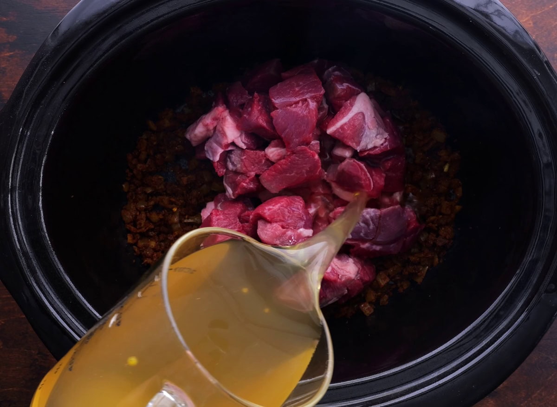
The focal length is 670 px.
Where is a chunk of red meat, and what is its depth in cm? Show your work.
Position in the image: (384, 232)
Opposite edges: (346, 242), (417, 222)
Span in the image = sqrt((417 - 346)^2 + (242 - 222)^2) = 74 px
True span: about 4.5 cm
Depth = focal length * true span / span in the image = 670 * 4.5 / 74 = 40.7 cm
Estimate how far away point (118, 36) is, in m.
0.348
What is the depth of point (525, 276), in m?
0.350
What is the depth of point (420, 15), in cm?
34.7
